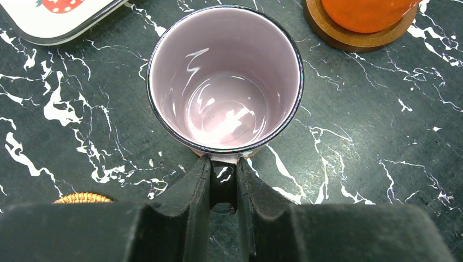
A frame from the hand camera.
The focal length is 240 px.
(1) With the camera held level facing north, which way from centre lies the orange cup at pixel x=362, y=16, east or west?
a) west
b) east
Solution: b)
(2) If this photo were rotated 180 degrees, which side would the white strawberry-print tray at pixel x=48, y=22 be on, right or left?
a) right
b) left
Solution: a)
